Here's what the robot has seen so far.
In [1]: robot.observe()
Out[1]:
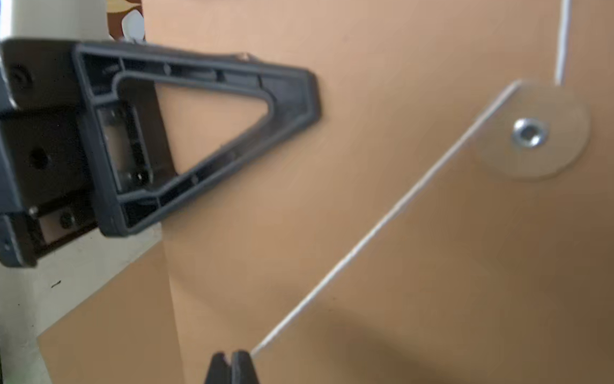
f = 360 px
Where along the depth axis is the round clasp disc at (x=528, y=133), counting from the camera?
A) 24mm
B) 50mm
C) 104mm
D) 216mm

C

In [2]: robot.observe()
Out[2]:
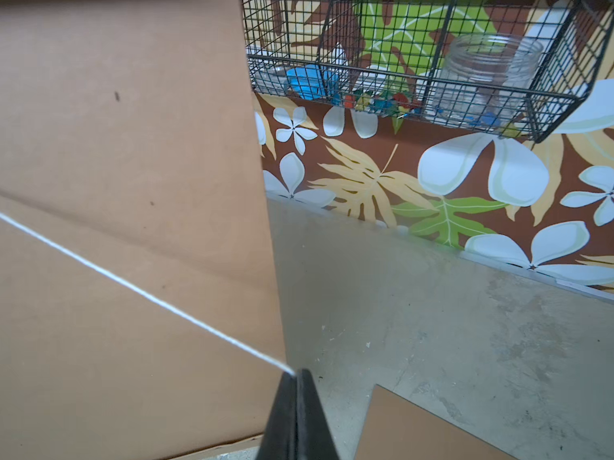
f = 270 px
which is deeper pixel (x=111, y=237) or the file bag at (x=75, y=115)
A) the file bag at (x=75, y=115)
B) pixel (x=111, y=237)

B

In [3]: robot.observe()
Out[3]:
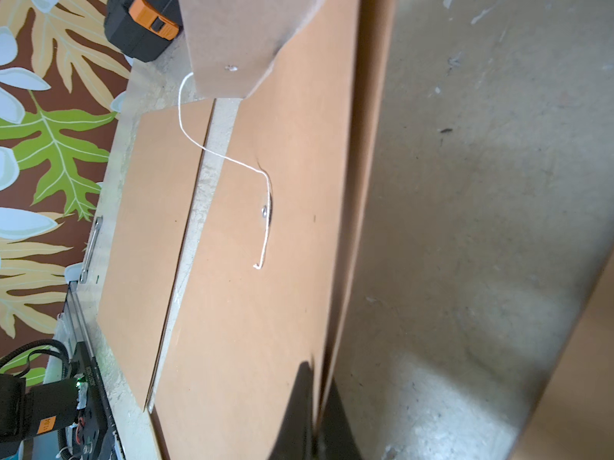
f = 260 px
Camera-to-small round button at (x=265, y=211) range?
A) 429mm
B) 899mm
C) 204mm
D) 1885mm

C

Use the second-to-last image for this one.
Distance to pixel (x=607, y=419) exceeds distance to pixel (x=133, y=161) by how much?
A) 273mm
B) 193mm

A

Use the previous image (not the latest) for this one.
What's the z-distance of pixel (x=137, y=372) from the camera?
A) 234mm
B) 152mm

B

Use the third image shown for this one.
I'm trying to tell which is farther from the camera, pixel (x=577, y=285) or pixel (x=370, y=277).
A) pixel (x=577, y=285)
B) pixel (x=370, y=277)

B

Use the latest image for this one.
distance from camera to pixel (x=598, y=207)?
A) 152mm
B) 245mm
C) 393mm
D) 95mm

D

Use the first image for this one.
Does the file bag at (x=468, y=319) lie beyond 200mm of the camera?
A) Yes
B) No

B

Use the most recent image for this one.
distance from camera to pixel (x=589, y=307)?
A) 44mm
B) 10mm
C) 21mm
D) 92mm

D

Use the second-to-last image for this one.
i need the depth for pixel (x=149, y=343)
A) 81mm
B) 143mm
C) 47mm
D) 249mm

B

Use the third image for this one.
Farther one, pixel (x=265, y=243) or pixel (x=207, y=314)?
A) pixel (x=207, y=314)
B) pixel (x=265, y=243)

A

